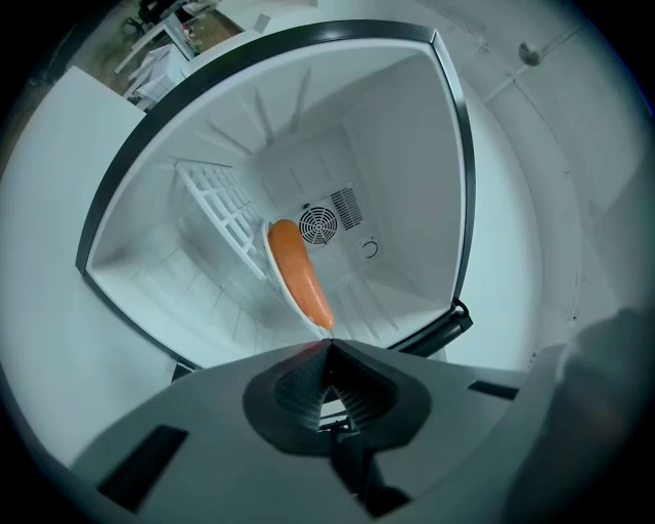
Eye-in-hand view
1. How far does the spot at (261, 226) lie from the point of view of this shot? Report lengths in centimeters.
23.4
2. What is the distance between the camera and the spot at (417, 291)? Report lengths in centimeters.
29.8
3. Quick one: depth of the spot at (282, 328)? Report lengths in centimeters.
37.7
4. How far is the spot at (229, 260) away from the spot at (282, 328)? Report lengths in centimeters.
21.3
